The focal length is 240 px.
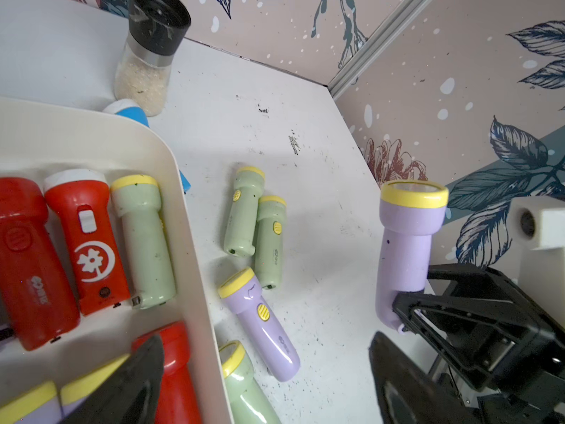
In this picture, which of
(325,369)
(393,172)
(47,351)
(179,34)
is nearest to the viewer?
(47,351)

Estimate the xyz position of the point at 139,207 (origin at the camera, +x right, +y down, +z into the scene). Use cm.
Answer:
(-14.2, -0.4, 22.4)

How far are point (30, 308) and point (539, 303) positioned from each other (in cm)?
37.6

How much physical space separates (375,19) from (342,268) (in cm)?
63.8

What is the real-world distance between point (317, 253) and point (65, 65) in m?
0.432

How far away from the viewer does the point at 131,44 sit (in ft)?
0.807

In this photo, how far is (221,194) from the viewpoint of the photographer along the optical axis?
34.4 centimetres

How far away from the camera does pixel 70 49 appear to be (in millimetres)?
286

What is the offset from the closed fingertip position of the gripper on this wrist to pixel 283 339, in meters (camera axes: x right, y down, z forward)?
(0.007, 0.084, 0.173)

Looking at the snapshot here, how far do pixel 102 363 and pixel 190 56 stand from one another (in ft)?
1.491

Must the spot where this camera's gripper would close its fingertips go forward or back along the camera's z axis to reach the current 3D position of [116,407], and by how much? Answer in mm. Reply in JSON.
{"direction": "back", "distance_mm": 32}

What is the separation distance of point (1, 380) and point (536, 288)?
0.401 metres

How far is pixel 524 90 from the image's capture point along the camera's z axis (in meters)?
0.522

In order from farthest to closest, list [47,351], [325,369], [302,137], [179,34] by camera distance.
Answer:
[302,137] > [325,369] > [179,34] > [47,351]

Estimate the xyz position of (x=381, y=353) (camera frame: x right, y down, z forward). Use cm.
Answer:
(3.5, 4.8, 9.0)

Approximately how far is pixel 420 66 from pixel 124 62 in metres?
0.695

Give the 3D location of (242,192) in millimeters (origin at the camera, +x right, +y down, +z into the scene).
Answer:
(-57, -25, 326)

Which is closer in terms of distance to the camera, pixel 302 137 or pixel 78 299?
pixel 78 299

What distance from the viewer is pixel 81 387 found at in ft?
0.498

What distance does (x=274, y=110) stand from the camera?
0.526 m

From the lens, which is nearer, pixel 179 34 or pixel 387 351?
pixel 387 351

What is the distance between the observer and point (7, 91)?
225 mm

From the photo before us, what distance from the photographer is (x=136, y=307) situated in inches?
8.23

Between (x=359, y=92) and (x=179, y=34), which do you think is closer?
(x=179, y=34)

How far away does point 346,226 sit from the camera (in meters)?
0.513

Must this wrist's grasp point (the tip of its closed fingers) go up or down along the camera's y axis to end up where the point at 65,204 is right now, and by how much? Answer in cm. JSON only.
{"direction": "up", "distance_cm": 5.5}

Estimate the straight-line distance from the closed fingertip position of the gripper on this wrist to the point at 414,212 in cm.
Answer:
13.8
